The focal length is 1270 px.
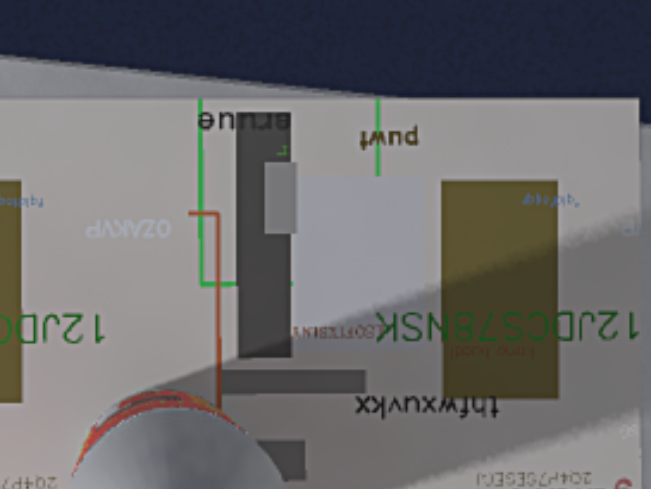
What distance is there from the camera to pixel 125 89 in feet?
1.585

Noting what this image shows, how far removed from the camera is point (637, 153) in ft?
1.680

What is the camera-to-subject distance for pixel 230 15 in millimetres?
1242

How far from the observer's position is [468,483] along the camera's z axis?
0.494m
